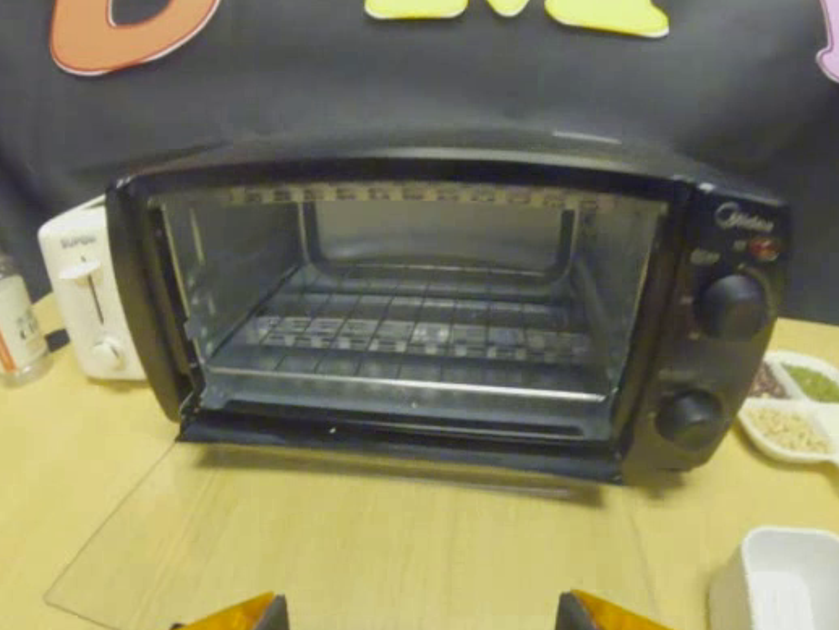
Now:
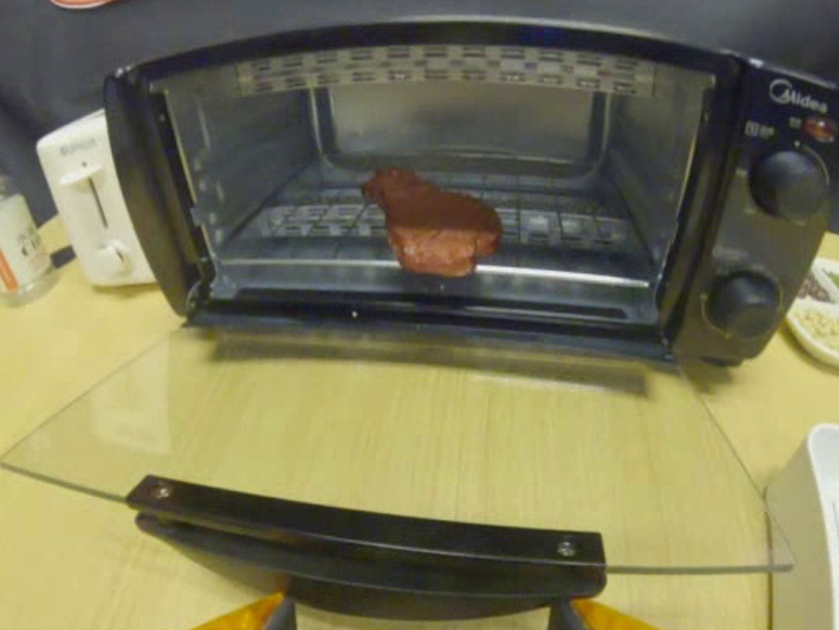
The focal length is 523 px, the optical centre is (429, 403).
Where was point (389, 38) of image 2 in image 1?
[369, 170]
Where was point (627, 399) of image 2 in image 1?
[582, 511]
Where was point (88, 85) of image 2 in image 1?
[87, 160]
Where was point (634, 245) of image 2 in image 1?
[593, 359]
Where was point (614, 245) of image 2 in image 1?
[576, 358]
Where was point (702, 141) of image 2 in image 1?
[652, 269]
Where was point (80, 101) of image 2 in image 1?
[79, 177]
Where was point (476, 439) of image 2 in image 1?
[440, 550]
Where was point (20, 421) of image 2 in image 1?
[18, 504]
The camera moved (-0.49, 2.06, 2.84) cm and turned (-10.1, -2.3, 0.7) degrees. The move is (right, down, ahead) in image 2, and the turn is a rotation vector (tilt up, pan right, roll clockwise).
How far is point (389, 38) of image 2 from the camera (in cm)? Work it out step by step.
Match in image 1: (369, 170)
Lens distortion: too large to triangulate
Depth ~ 16.0 cm
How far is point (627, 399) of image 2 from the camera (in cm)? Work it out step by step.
Match in image 1: (582, 511)
Lens distortion: too large to triangulate
Depth ~ 26.5 cm
